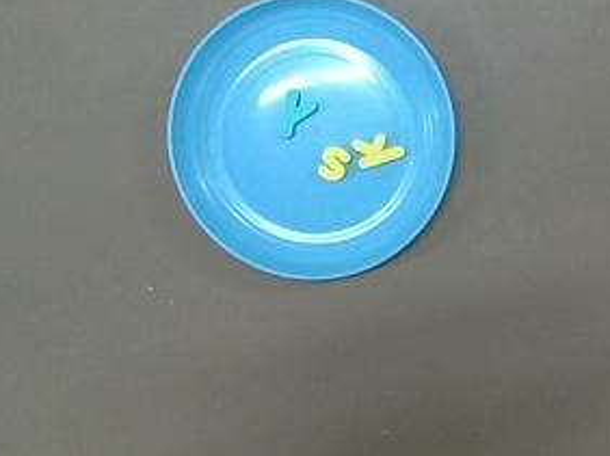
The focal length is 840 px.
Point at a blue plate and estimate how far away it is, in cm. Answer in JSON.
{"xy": [241, 197], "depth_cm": 59.5}
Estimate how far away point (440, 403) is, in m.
0.620
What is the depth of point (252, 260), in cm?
59.0
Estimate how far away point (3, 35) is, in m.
0.589
